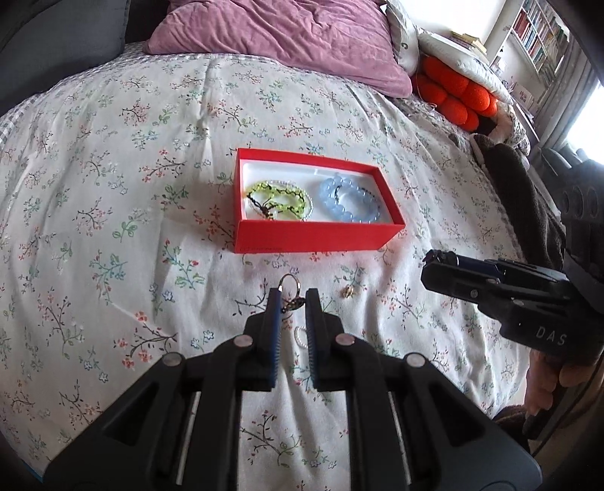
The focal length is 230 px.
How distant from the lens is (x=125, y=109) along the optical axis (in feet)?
0.86

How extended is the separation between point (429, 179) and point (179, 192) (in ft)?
1.46

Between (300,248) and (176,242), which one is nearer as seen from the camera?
(176,242)

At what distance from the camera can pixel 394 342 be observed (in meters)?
0.21

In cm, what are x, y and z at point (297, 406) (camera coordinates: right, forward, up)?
(0.5, 16.0, -14.5)

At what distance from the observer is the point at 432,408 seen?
0.139ft

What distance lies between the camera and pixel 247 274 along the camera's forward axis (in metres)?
0.21

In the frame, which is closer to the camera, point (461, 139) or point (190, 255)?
point (190, 255)

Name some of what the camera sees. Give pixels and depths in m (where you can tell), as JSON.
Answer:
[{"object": "purple pillow", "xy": [279, 42], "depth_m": 0.446}, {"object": "bedspread", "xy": [113, 189], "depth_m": 0.210}, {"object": "red box", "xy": [313, 238], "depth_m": 0.225}, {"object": "dark ornament", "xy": [290, 291]}, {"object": "small pearl ring", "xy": [301, 333]}, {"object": "green bead bracelet", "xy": [279, 198]}]

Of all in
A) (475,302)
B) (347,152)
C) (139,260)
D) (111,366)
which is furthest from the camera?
(347,152)

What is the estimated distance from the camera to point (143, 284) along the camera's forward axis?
0.568 feet

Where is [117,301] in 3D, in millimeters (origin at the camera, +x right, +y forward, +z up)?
(-155, 158, -56)

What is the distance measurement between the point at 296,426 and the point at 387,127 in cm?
51.2

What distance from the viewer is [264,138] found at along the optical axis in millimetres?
315

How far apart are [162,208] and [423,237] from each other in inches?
13.71

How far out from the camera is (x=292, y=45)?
17.82 inches

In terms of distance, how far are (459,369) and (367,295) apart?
0.18 m

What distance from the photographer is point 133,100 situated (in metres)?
0.27
